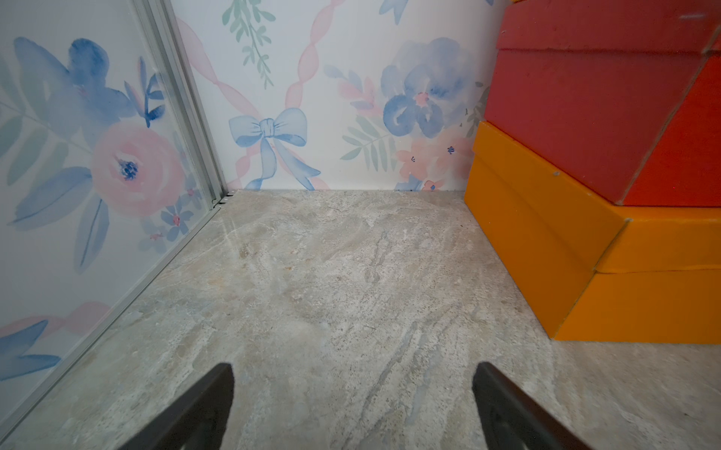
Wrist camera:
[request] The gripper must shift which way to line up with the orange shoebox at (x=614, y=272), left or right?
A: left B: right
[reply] B
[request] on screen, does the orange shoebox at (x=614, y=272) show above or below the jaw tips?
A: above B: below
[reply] A
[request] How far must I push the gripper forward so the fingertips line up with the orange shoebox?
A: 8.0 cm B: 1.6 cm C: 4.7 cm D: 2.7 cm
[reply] A
